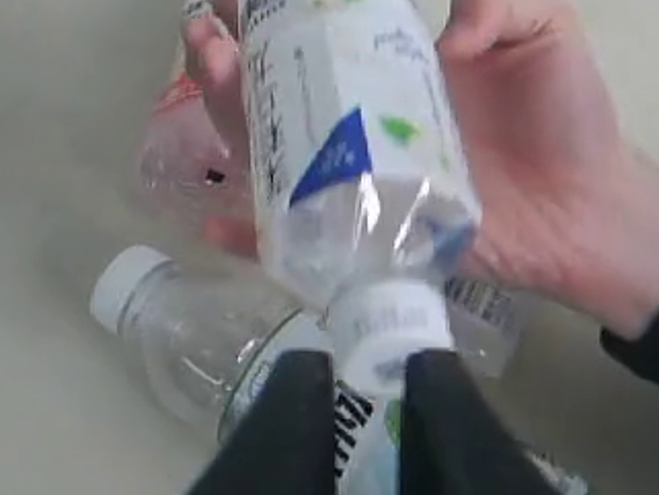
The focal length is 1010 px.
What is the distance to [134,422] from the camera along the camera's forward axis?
0.48 m

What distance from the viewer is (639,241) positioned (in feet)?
1.06

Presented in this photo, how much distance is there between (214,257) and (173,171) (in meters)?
0.06

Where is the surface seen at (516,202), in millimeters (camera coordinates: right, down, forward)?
(61, -15, 326)

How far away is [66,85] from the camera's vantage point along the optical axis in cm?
56.7

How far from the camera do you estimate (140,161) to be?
48.8 cm

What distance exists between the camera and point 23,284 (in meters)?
0.52

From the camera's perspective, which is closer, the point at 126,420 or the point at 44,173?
the point at 126,420

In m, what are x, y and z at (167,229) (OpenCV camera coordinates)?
(-0.083, -0.010, 0.523)

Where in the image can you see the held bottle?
(337,122)

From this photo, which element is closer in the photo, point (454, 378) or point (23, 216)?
point (454, 378)

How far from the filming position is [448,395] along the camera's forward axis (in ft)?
0.35

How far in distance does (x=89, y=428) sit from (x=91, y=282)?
2.87 inches

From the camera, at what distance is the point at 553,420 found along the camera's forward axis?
0.47 meters

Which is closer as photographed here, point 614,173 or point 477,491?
point 477,491

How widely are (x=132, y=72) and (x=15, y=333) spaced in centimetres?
15.8

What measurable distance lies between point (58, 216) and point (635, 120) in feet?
1.01

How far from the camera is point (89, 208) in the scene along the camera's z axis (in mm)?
531
